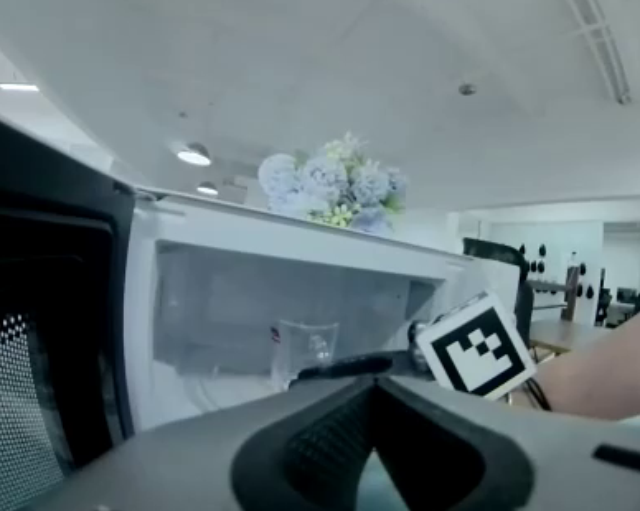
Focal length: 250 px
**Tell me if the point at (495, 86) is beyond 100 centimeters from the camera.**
yes

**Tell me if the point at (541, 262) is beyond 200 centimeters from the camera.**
yes

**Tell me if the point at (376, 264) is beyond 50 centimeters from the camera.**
no

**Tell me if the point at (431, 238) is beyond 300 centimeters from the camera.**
yes

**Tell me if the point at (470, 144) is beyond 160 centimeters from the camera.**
yes

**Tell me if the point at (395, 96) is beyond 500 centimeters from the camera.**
no

